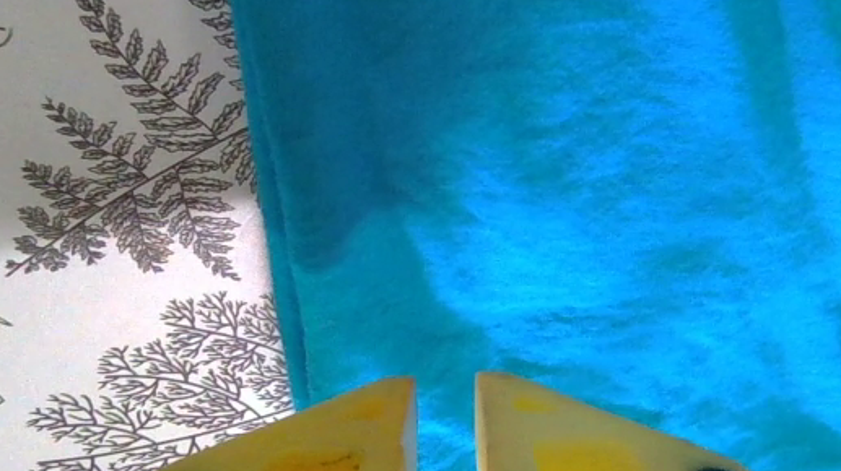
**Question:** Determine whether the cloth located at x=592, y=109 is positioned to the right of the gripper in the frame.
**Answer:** yes

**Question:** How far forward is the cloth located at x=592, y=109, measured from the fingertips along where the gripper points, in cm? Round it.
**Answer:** 5 centimetres

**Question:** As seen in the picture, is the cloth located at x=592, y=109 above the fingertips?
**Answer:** yes

